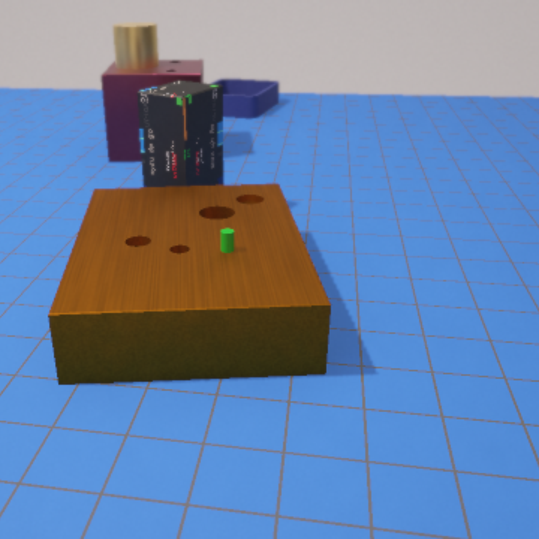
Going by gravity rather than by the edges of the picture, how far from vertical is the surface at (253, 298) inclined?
89°
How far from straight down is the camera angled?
64°
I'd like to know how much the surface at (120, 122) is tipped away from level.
90°
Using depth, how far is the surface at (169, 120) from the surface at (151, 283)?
0.135 m
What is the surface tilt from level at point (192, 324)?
90°
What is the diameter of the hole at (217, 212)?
0.018 m
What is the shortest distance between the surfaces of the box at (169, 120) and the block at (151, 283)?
0.009 m
